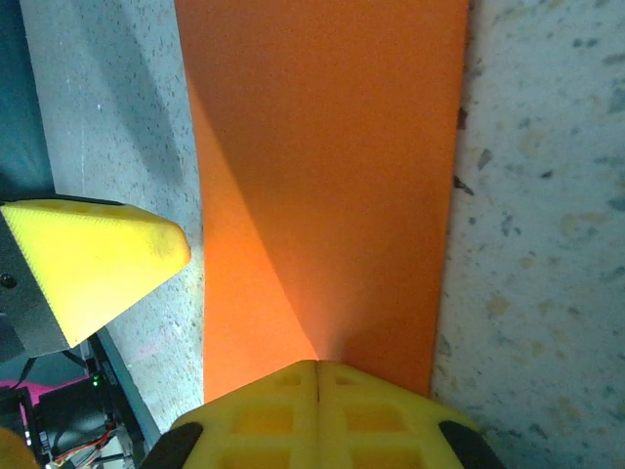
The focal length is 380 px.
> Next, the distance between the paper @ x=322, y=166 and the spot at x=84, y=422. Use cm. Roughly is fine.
~43 centimeters
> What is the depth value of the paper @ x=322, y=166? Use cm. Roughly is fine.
~8 centimeters
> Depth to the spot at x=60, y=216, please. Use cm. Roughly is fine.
~13 centimeters
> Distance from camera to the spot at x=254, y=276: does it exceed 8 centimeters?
Yep
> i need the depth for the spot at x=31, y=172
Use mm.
~567 millimeters
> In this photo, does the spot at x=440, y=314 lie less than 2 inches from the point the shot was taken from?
Nope
